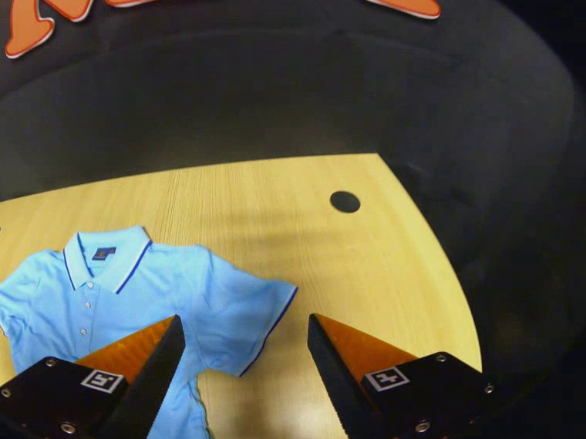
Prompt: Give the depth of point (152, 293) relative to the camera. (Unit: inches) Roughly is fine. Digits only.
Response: 10

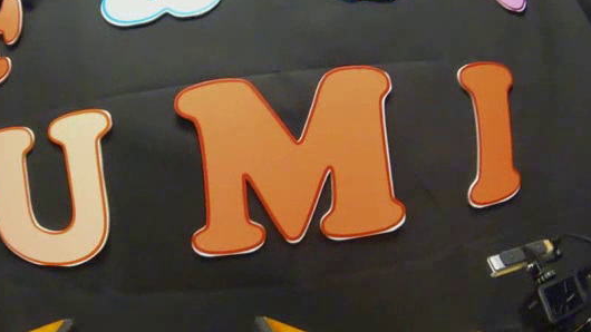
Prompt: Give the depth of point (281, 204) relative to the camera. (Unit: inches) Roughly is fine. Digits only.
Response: 23

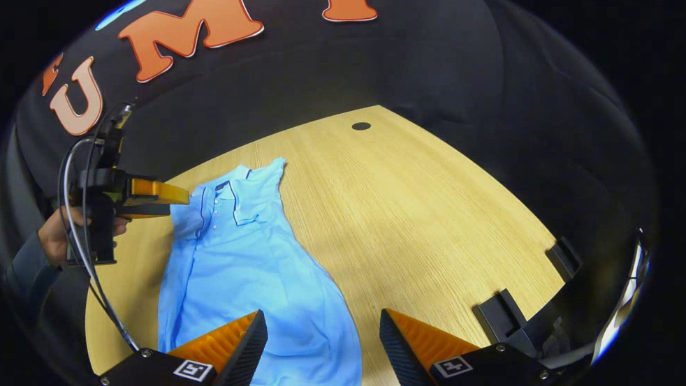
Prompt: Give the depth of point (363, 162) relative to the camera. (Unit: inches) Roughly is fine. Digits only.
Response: 18

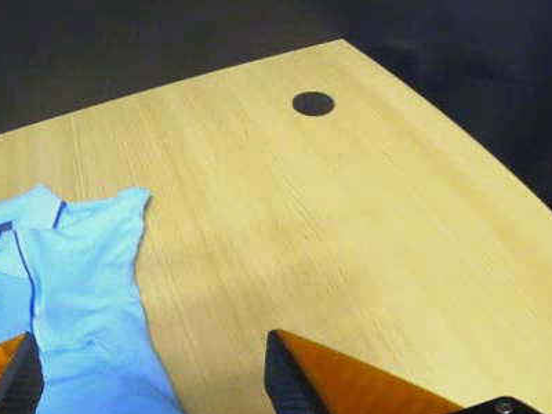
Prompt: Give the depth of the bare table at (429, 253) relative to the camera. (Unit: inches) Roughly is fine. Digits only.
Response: 14

